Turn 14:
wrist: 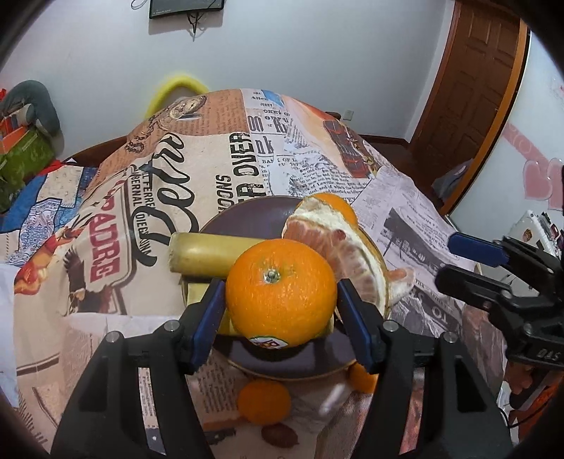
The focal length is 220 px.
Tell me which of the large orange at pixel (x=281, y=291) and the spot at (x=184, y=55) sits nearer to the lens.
The large orange at pixel (x=281, y=291).
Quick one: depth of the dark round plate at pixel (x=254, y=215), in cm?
About 23.2 cm.
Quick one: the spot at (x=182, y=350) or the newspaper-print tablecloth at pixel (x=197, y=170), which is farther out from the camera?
The newspaper-print tablecloth at pixel (x=197, y=170).
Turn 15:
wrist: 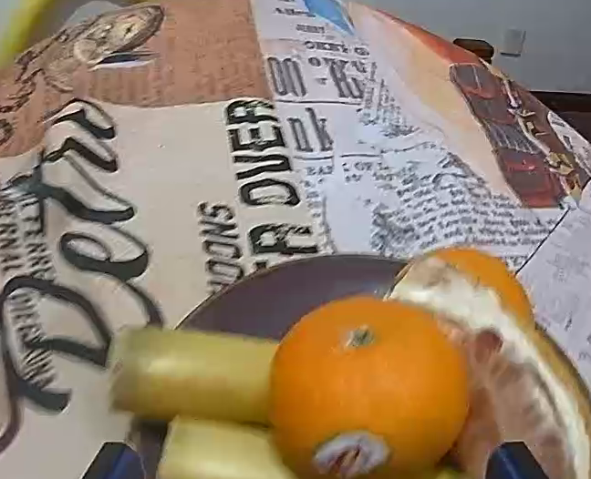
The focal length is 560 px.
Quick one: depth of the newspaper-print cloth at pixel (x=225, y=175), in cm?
About 38.6 cm.
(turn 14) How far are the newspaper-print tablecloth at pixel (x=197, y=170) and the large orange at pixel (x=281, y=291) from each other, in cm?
About 28.1 cm.
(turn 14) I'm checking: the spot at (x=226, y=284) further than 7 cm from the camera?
Yes.
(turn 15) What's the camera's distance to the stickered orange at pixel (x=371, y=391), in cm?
About 14.5 cm.
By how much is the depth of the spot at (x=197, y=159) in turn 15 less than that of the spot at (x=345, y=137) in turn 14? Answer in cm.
8.5 cm.
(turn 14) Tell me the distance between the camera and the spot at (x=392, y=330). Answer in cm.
About 7.0 cm.
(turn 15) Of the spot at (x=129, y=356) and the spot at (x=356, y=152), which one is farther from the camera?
The spot at (x=356, y=152).
